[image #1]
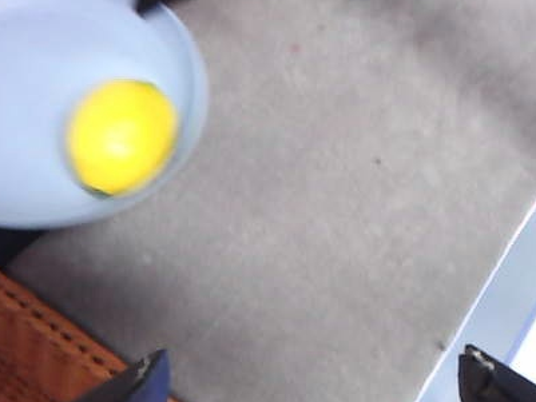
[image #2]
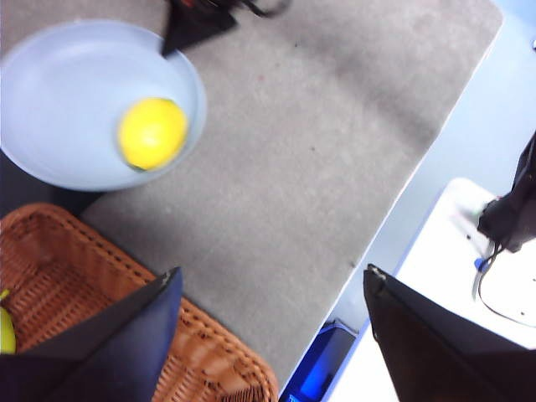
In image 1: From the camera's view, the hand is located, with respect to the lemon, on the right.
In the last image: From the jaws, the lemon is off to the left as seen in the photo.
